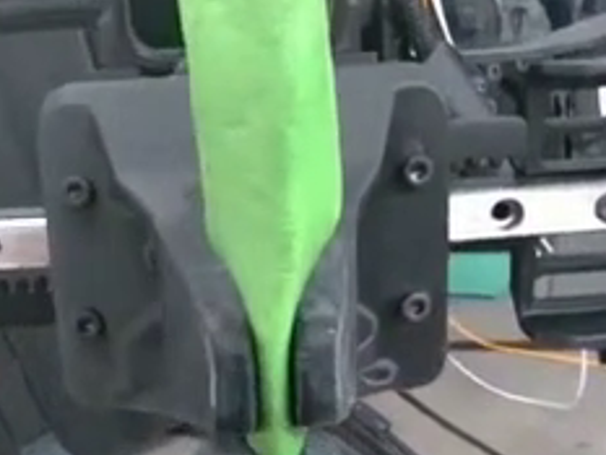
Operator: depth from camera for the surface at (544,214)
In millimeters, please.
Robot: 176
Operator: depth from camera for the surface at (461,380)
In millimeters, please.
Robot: 2890
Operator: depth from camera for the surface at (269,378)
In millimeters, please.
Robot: 97
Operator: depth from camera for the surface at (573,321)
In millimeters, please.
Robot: 185
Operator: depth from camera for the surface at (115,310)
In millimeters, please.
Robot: 148
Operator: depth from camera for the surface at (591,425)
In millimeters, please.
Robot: 2499
